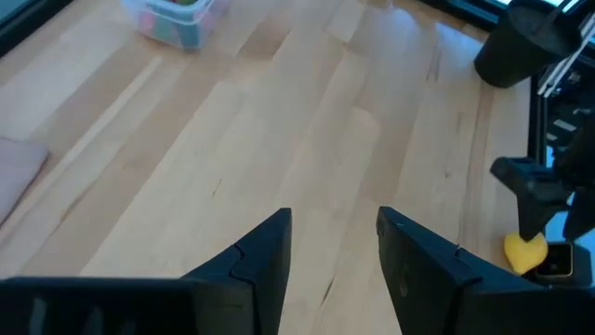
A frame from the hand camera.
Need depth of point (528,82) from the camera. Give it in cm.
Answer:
53.7
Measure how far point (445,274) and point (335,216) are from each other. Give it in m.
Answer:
0.303
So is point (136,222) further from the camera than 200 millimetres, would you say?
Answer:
yes
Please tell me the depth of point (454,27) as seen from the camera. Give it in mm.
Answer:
562
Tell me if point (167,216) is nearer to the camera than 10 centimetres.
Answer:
no
